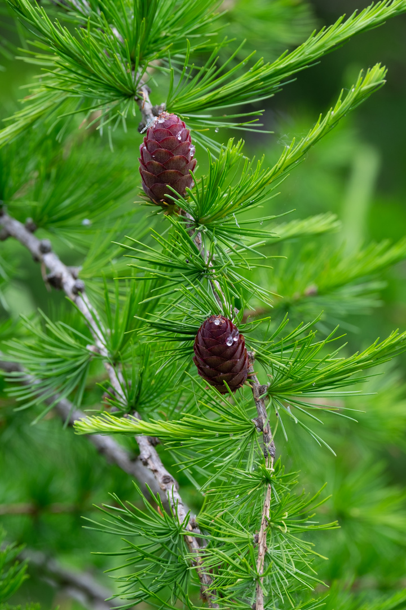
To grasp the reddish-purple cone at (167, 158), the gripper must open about 18 millimeters.
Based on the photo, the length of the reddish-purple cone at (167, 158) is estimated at 29 millimeters.
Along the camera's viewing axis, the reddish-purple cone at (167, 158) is 251 millimeters out.
